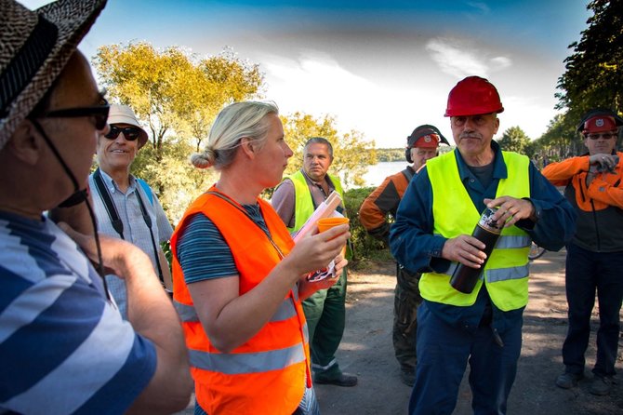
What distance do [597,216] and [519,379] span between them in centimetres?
183

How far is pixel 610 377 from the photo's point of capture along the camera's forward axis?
365cm

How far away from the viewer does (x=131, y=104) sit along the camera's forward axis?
27.1 m

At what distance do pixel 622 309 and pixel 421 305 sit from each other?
4.77 metres

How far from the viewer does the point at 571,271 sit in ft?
12.8

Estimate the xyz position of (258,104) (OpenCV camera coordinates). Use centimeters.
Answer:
(-27, -53, 192)

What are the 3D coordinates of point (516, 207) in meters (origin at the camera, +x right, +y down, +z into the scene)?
(1.16, 0.00, 2.12)

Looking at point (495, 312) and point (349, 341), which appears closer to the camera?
point (495, 312)

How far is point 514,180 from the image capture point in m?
2.45

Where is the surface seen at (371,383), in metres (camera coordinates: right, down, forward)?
(0.64, 1.87, 3.97)

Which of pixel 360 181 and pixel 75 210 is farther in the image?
pixel 360 181

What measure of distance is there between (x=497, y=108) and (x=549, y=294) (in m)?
5.23

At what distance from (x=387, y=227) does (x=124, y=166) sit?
2.80 meters

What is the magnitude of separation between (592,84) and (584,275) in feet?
26.1

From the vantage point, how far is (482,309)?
2.30 metres

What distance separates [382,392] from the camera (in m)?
3.82

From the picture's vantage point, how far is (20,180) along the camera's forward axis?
743 mm

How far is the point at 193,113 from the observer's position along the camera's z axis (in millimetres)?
28312

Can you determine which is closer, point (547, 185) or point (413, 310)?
point (547, 185)

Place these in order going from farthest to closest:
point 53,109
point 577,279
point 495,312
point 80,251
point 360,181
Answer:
1. point 360,181
2. point 577,279
3. point 495,312
4. point 80,251
5. point 53,109

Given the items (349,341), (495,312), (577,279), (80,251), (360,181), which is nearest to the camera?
(80,251)

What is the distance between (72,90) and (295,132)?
29.8m

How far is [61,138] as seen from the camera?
2.54 ft
